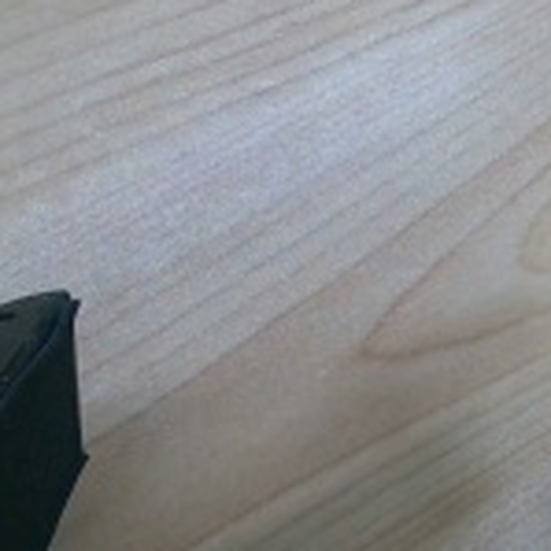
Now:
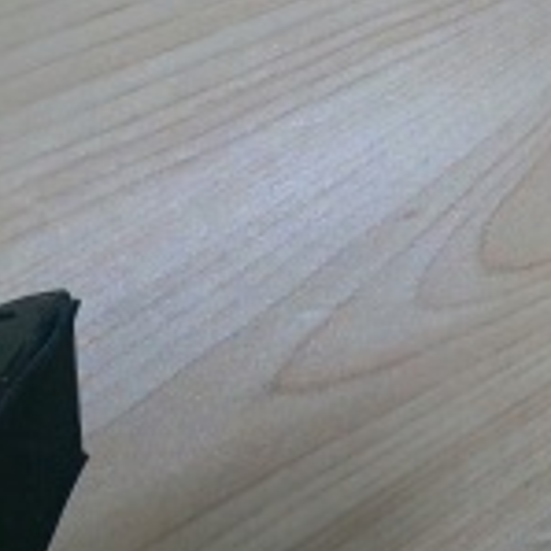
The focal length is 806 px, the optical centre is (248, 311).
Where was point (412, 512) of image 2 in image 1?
[513, 496]
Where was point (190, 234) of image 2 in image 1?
[271, 175]
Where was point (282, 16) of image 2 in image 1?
out of view
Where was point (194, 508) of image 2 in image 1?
[275, 484]
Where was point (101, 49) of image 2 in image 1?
out of view
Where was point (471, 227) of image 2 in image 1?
out of view
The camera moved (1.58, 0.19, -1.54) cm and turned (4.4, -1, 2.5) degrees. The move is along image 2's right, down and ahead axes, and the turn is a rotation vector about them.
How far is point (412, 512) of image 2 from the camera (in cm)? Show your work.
In image 1: (513, 496)
Lens distortion: small
Corrected for the turn = (513, 496) rotated by (-4.4, 1, -2.5) degrees = (544, 551)
Disparity in x = 544 - 412 = 132 px
Pixels from centre = 544 - 248 = 296 px
Depth = (focal length * move right - pixels from centre * move ahead) / disparity = (806 * 1.58 - 296 * (-1.54)) / 132 = (1273.48 - (-455.84)) / 132 = 1729.32 / 132 = 13.1 cm
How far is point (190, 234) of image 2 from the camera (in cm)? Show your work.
In image 1: (271, 175)
Lens distortion: small
Corrected for the turn = (271, 175) rotated by (-4.4, 1, -2.5) degrees = (280, 237)
Disparity in x = 280 - 190 = 90 px
Pixels from centre = 280 - 248 = 32 px
Depth = (focal length * move right - pixels from centre * move ahead) / disparity = (806 * 1.58 - 32 * (-1.54)) / 90 = (1273.48 - (-49.28)) / 90 = 1322.76 / 90 = 14.7 cm
